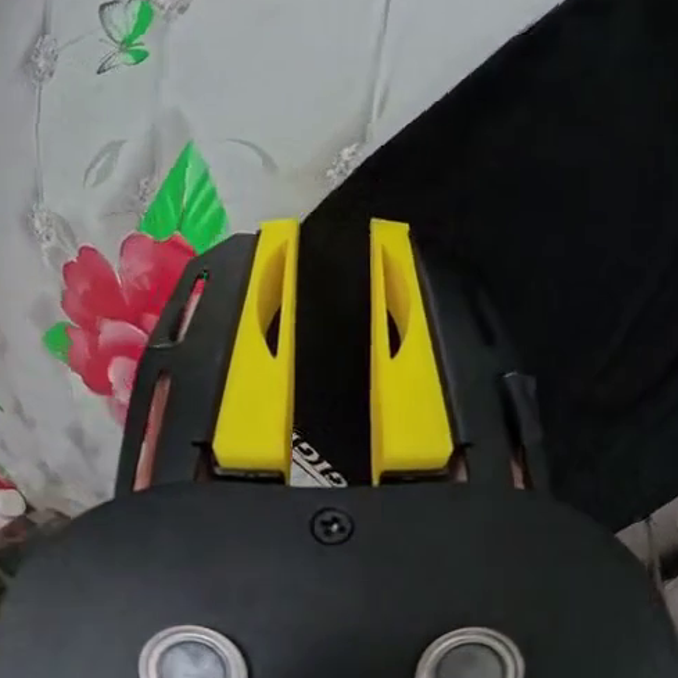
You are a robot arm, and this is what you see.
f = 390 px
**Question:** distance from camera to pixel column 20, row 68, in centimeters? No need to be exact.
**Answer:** That's 19 centimeters.

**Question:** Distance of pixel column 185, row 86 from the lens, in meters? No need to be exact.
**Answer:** About 0.18 meters from the camera.

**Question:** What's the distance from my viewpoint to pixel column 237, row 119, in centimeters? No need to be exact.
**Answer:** Approximately 18 centimeters.

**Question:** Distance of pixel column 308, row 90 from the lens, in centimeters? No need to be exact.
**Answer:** I'd say 17 centimeters.

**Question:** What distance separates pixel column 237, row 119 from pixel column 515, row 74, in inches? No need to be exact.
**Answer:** Close to 6 inches.

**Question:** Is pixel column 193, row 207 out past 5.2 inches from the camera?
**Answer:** Yes

